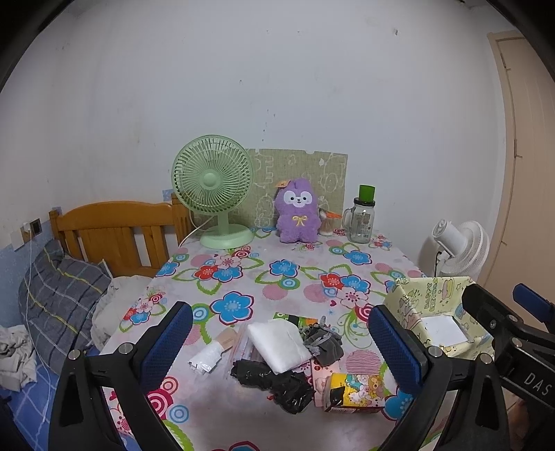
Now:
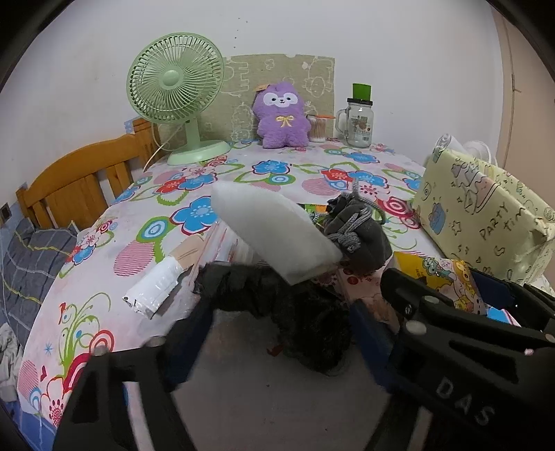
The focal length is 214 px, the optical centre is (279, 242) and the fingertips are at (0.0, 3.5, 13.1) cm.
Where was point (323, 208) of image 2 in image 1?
[309, 322]
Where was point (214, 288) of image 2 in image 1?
[242, 375]
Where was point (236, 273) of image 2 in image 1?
[254, 371]
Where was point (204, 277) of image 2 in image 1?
[237, 370]
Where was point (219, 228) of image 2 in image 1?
[245, 331]
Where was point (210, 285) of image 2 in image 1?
[240, 373]
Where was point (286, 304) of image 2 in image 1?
[278, 383]
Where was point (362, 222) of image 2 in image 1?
[323, 341]
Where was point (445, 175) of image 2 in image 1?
[395, 303]
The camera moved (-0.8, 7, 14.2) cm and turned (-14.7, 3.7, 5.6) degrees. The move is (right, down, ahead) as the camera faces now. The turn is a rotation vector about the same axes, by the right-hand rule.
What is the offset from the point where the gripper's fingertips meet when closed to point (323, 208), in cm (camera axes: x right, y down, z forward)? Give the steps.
Match in image 1: (309, 322)
Lens distortion: too large to triangulate
Depth ~ 20.6 cm
Right of the camera = (x - centre x) * depth / focal length = (323 - 279) * 20.6 / 214 = 4.2 cm
Down from the camera = (y - centre y) * depth / focal length = (208 - 242) * 20.6 / 214 = -3.3 cm
Offset = (right, down, depth) - fingertips = (4.2, -3.3, 20.6) - (0.0, 3.5, 13.1) = (4.2, -6.8, 7.5) cm
Between the fingers? no
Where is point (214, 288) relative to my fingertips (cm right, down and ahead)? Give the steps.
Match in image 1: (242, 375)
Lens distortion: large, but it has little effect on this depth
Corrected for the turn = (242, 375) rotated by (14.7, -3.7, -5.6) degrees = (242, 312)
Parallax in x = 242 - 214 = 28 px
Pixels from centre = 242 - 279 = -37 px
Depth = (focal length * move right - pixels from centre * move ahead) / parallax = (214 * (-0.8) - (-37) * 14.2) / 28 = (-171.2 - (-525.4)) / 28 = 354.2 / 28 = 12.7 cm
Right of the camera ~ -4.1 cm
Down from the camera ~ 2.8 cm
Offset = (right, down, depth) - fingertips = (-4.1, 2.8, 12.7) - (0.0, 3.5, 13.1) = (-4.1, -0.7, -0.4) cm
Between the fingers? maybe
